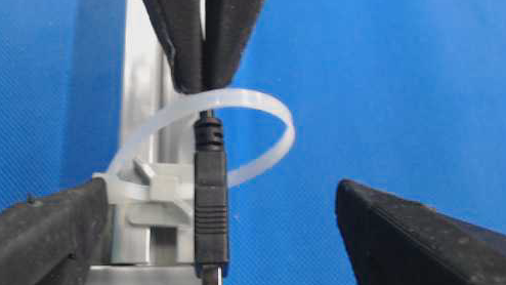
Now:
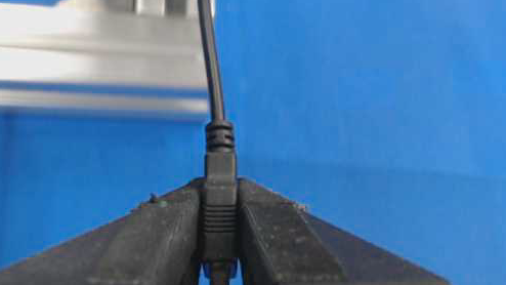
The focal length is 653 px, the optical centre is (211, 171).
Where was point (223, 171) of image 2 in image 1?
moved
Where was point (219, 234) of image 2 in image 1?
moved
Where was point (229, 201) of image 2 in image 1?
moved
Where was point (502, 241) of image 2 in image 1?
out of view
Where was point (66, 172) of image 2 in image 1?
out of view
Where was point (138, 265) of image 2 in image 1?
on the gripper
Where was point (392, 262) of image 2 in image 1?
on the gripper
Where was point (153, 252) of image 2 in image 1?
on the gripper
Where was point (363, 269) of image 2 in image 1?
on the gripper
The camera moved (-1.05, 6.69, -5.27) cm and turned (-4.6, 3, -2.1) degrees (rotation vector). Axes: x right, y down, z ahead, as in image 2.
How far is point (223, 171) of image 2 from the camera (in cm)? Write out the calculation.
In image 1: it moved, so can't triangulate
Depth by eye ≈ 15.1 cm
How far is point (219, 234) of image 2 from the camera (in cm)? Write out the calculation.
In image 1: it moved, so can't triangulate
Depth by eye ≈ 14.5 cm
